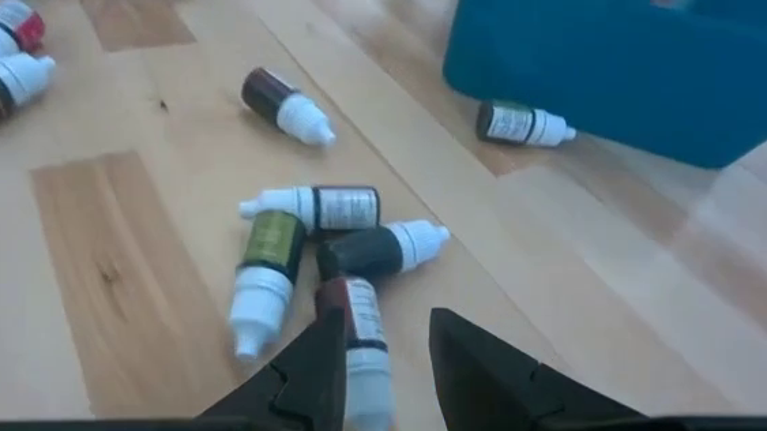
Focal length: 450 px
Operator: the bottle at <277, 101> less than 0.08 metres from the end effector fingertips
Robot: no
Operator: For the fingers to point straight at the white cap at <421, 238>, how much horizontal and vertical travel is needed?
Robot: right by 0.015 metres / up by 0.006 metres
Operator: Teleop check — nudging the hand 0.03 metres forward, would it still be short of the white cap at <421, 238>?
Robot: yes
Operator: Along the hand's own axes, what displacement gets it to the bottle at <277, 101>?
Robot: left by 0.039 metres / up by 0.048 metres / forward by 0.100 metres
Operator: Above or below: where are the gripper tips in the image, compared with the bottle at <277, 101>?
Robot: below
